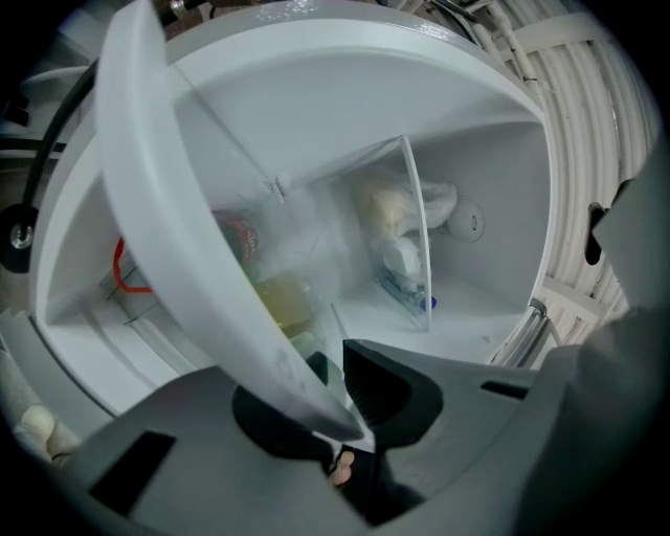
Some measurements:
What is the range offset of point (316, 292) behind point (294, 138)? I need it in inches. 16.4in.
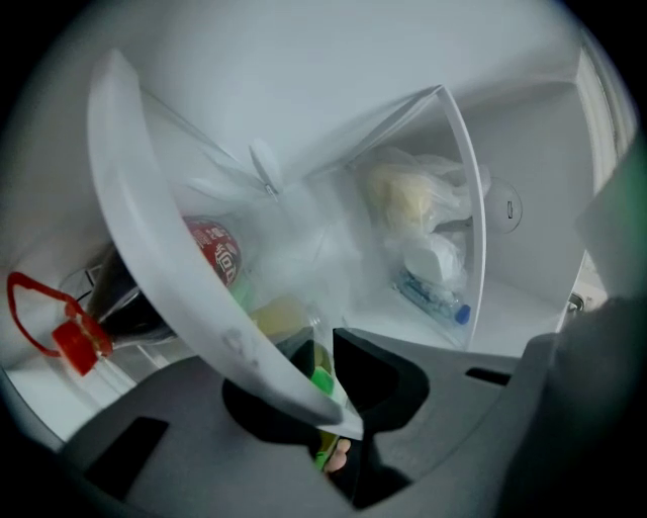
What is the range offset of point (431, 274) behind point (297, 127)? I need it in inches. 5.7in.
